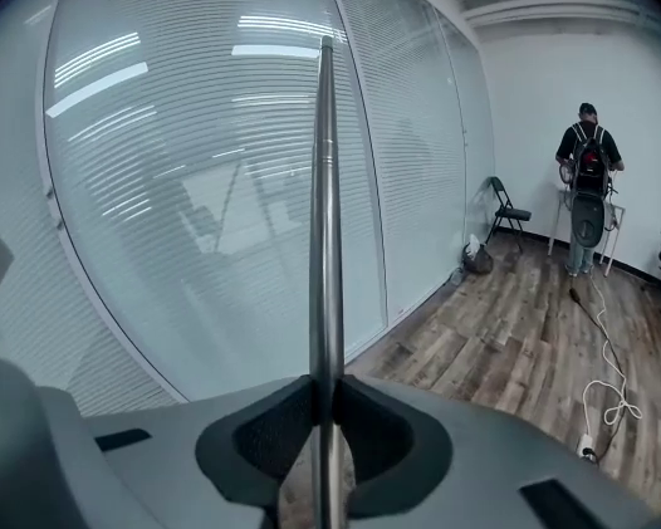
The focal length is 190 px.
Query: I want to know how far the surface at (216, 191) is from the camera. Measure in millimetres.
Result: About 458 mm.
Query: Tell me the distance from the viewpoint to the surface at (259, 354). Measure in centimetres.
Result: The depth is 66.3 cm.
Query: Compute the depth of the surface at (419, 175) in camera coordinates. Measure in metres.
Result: That's 0.912 m.
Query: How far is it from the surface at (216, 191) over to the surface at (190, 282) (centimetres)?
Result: Roughly 26.9 cm.
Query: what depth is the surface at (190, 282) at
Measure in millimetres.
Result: 472 mm, roughly.
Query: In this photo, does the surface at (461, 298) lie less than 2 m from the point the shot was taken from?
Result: yes
